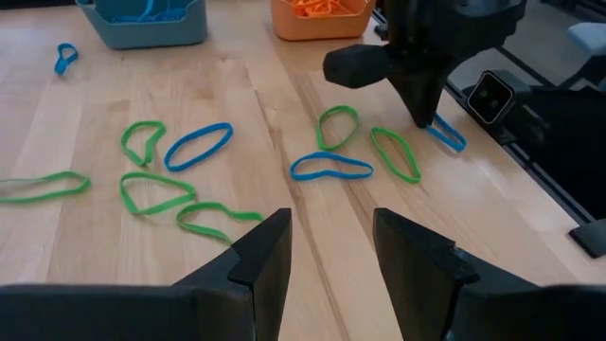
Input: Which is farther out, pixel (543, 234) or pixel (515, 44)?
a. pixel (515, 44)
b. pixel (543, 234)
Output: a
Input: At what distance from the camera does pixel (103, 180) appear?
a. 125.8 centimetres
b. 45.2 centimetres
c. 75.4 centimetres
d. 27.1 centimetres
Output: d
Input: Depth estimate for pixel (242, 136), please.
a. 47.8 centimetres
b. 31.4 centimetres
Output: b
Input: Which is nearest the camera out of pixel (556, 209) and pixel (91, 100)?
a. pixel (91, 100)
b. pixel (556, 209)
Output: b
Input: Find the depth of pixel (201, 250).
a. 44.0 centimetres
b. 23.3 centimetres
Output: b
